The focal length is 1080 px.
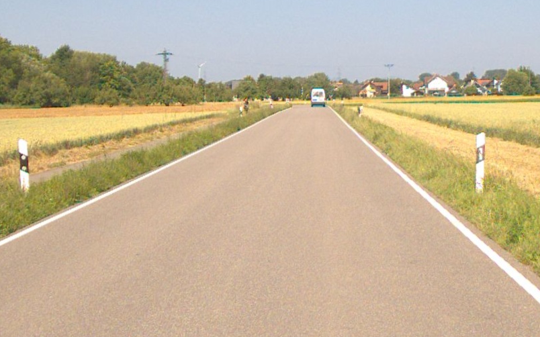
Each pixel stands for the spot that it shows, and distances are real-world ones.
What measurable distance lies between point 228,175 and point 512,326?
15.6 m

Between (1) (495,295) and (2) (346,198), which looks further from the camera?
(2) (346,198)

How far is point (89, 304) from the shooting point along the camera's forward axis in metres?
8.59

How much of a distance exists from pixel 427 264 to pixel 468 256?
0.80 meters

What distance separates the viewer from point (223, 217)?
14.5m

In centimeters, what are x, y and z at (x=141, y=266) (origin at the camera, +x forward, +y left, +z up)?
(1041, 120, -88)

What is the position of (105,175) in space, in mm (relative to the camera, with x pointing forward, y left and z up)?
(21170, 3134, -121)

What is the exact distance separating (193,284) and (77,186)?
9.39 m

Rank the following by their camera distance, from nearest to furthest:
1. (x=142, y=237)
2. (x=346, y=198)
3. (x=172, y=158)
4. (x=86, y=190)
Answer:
(x=142, y=237), (x=346, y=198), (x=86, y=190), (x=172, y=158)

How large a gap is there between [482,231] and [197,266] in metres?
3.98

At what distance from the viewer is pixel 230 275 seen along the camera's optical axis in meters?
9.59

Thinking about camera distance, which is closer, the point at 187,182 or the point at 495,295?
the point at 495,295

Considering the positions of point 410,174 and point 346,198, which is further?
point 410,174

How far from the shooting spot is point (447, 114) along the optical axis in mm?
75615

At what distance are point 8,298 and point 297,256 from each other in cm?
285

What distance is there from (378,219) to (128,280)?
4928 millimetres

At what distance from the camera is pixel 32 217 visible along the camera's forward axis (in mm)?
15132

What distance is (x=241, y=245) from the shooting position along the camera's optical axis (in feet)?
38.0

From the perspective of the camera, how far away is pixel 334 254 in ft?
35.5

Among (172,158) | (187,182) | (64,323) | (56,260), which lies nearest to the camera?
(64,323)

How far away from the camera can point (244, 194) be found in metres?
17.8

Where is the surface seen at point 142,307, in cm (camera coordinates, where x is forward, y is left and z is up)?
(838, 96, -99)

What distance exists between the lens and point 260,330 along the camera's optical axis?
23.9 ft
